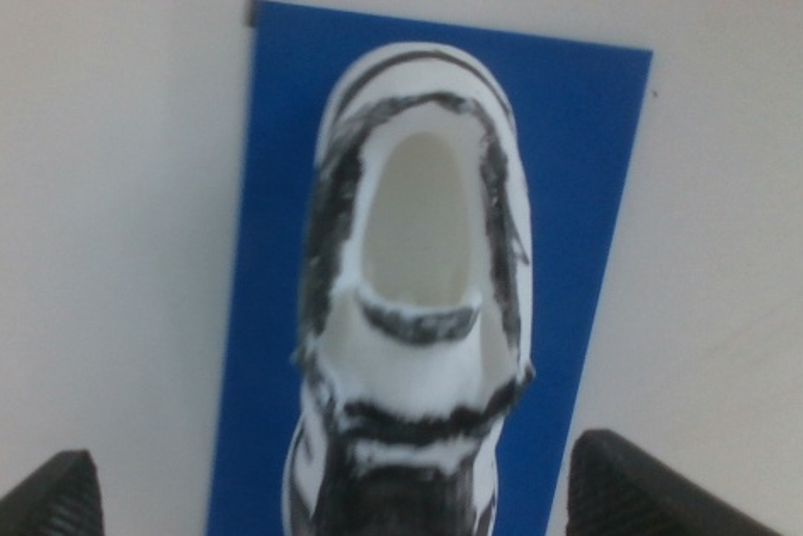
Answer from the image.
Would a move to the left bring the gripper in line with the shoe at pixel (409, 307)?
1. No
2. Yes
1. No

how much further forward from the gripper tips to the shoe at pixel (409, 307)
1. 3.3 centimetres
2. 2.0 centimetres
1. 3.3 centimetres

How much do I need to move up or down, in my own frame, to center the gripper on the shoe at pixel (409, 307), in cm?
up 1.8 centimetres

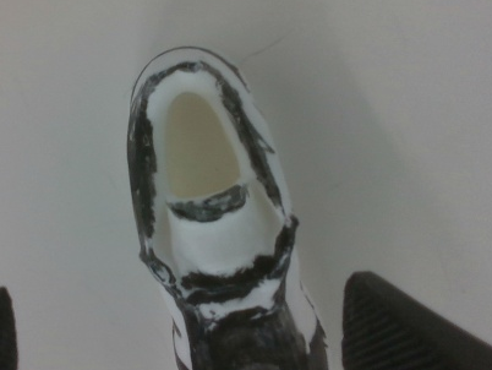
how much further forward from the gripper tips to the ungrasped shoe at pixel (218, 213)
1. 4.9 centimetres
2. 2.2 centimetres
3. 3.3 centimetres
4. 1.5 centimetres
3. 3.3 centimetres

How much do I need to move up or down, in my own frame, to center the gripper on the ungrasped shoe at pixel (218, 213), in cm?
up 0.8 centimetres

